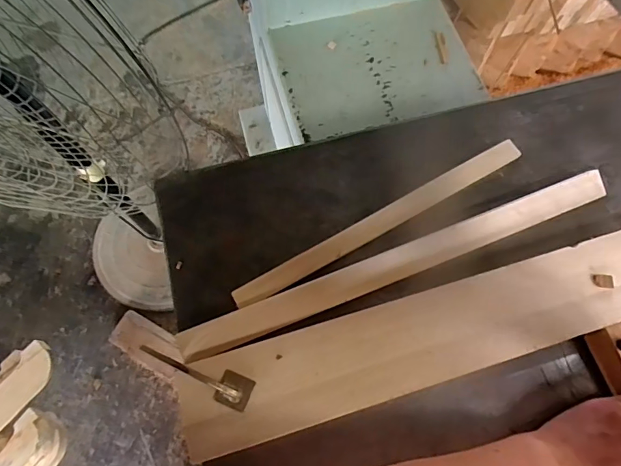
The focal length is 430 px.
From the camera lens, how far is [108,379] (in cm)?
129.4

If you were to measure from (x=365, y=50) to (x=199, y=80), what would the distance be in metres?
0.967

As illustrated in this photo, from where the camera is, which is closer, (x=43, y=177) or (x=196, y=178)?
(x=196, y=178)

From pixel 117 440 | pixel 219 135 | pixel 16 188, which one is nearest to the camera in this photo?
pixel 16 188

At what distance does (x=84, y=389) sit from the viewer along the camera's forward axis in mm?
1285

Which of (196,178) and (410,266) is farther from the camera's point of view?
(196,178)

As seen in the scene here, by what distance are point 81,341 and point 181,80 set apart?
992 millimetres

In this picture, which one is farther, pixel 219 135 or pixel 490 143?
pixel 219 135

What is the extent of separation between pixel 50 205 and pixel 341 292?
0.746 meters

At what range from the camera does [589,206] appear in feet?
1.528

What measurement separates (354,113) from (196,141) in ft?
2.927

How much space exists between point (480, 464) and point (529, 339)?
129 millimetres

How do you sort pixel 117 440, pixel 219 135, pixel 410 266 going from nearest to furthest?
pixel 410 266, pixel 117 440, pixel 219 135

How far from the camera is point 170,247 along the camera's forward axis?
1.470 ft

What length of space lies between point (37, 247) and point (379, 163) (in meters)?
1.363

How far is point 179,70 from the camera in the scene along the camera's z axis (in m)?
1.634

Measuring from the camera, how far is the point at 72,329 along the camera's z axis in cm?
129.8

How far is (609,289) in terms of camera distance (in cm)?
40.7

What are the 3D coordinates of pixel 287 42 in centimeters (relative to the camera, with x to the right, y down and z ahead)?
(-4.6, -38.1, 85.1)

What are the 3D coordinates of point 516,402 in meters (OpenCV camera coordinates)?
(0.193, 0.158, 0.398)

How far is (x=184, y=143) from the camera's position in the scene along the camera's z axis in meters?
1.526

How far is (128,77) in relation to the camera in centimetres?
161.7

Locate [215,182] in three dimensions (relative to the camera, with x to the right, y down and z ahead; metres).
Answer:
(-0.105, -0.056, 0.471)
